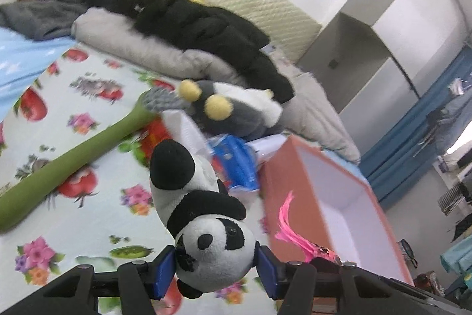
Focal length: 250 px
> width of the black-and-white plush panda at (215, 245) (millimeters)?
54 millimeters.
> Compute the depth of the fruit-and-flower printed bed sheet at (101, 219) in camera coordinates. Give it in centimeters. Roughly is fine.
30 centimeters.
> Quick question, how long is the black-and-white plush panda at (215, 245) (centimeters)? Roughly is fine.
9 centimeters.
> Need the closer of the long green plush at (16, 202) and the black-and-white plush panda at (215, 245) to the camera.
The black-and-white plush panda.
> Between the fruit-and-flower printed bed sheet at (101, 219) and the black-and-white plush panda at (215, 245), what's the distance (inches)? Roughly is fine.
9 inches.
